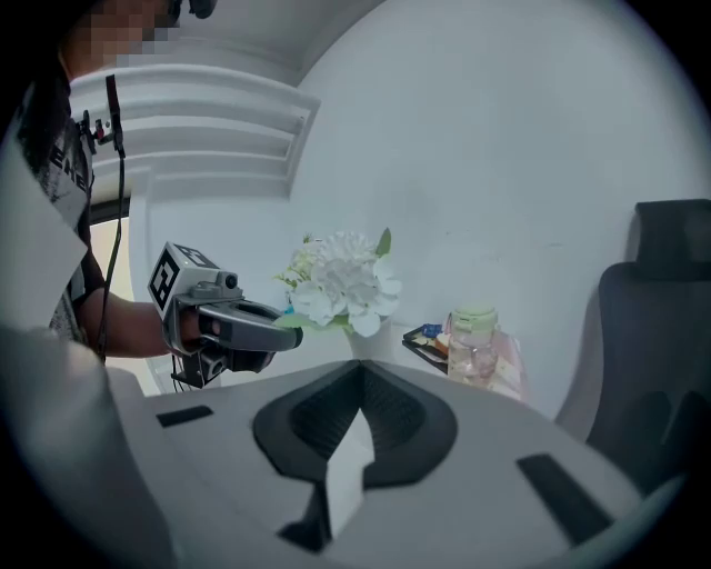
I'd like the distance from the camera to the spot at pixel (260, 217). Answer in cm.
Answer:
99 cm
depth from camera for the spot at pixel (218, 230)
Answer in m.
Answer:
0.81 m
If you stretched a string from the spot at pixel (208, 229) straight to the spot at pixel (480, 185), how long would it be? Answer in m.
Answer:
1.28 m
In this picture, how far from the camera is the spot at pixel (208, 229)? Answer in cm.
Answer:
77 cm
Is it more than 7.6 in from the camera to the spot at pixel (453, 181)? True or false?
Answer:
true
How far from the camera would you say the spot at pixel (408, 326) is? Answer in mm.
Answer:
602 mm
